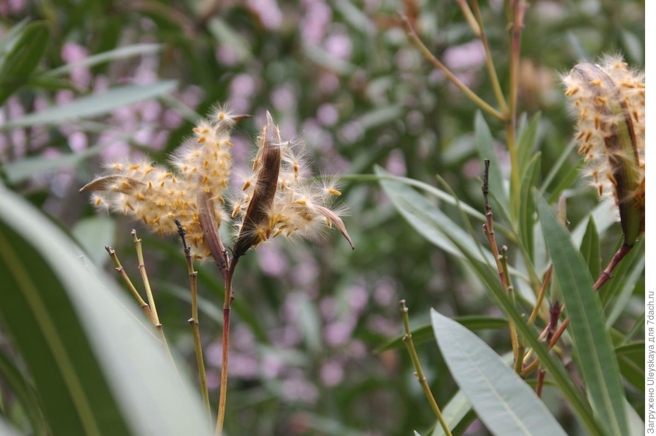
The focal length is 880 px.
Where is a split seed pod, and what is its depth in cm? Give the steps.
Position in the image: (613, 135)
Edge pixels: (599, 65), (634, 242)
Span in pixels = √((634 − 599)² + (242 − 65)²) = 180 px
Actual span ≈ 8.1 cm
Distance from the camera = focal length × actual span / span in pixels = 880 × 8.1 / 180 = 39.6 cm
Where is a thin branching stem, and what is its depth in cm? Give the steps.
Position in the image: (194, 320)
Edge pixels: (177, 219), (210, 420)
Span in pixels = √((210 − 177)² + (420 − 219)²) = 204 px
Actual span ≈ 8.7 cm
Distance from the camera = focal length × actual span / span in pixels = 880 × 8.7 / 204 = 37.5 cm
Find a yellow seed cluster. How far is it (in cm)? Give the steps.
Position in the image: (212, 178)
Edge pixels: (85, 186), (338, 193)
Span in pixels = √((338 − 85)² + (193 − 186)²) = 253 px
Actual span ≈ 11.5 cm
Distance from the camera = focal length × actual span / span in pixels = 880 × 11.5 / 253 = 40.0 cm
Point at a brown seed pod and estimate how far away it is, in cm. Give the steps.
Position in the image: (616, 143)
Edge pixels: (595, 65), (637, 236)
Span in pixels = √((637 − 595)² + (236 − 65)²) = 176 px
Actual span ≈ 7.9 cm
Distance from the camera = focal length × actual span / span in pixels = 880 × 7.9 / 176 = 39.5 cm
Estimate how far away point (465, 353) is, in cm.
37.2
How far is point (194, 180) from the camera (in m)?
0.400
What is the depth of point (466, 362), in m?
0.370
